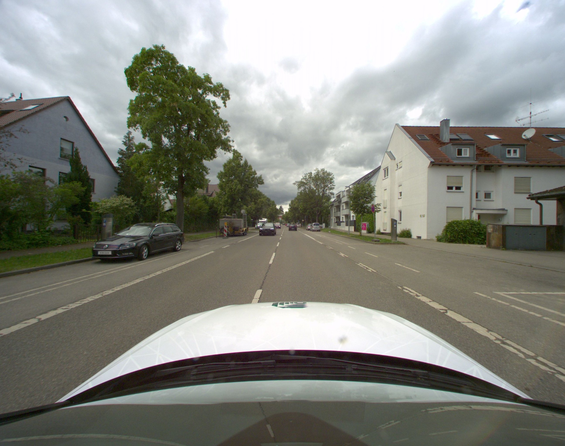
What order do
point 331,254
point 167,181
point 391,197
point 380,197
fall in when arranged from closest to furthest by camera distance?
point 331,254, point 167,181, point 391,197, point 380,197

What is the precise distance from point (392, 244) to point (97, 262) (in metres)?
16.9

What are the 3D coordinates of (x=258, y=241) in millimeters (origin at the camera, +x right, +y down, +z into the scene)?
(-2449, 1663, 18307)

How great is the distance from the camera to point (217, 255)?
32.7 feet

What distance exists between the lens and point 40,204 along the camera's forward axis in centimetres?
1179

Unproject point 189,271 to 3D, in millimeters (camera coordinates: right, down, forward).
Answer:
(-3098, 1561, 6729)

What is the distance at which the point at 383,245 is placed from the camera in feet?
50.1

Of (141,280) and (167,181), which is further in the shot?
(167,181)

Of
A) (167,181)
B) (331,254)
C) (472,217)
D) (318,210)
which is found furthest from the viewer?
(318,210)

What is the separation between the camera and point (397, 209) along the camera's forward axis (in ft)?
78.1

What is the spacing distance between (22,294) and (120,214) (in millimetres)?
13947

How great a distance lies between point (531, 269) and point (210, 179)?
71.7 ft

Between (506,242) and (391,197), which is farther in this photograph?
(391,197)

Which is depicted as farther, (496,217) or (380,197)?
(380,197)

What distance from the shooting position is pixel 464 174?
18.4 m

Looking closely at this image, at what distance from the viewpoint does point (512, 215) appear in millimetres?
18212

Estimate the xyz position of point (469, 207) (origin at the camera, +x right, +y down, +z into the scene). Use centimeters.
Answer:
(1589, -125, 1831)

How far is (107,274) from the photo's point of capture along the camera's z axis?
6324mm

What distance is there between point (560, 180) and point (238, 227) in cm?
2990

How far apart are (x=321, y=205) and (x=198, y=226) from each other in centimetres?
3238

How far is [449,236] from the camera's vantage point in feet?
51.0

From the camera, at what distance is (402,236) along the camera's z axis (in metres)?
21.2

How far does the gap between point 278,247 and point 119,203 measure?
1215 centimetres
